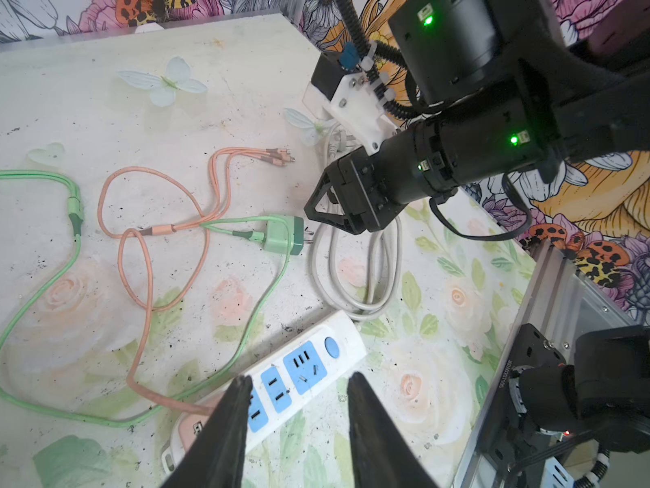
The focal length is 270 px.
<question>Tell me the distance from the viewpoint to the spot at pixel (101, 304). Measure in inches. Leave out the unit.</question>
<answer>9.5</answer>
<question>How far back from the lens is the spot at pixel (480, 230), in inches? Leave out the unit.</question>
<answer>20.0</answer>
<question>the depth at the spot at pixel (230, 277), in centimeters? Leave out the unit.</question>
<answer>30.0</answer>
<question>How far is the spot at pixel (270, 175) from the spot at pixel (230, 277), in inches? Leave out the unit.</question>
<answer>6.1</answer>
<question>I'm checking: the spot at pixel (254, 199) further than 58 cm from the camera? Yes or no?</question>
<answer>No.</answer>
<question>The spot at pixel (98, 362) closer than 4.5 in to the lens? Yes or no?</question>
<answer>No.</answer>
